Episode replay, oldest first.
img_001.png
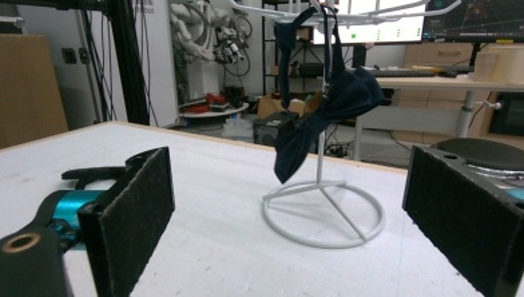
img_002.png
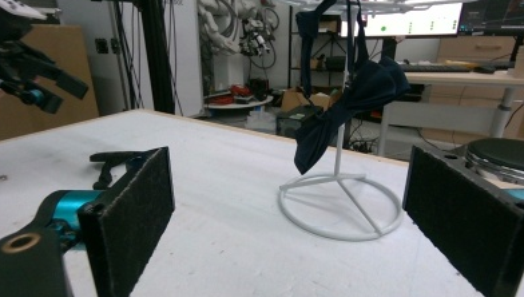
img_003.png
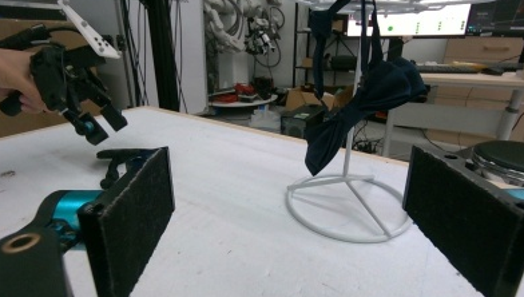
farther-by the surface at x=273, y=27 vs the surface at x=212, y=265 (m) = 3.1
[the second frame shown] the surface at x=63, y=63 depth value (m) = 1.7
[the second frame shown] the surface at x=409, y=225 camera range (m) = 0.3
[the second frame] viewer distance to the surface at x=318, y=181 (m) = 0.3
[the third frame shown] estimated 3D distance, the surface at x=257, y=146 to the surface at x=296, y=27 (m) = 3.0
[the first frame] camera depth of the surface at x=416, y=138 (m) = 2.4
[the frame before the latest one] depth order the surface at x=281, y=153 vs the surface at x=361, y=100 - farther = surface at x=281, y=153
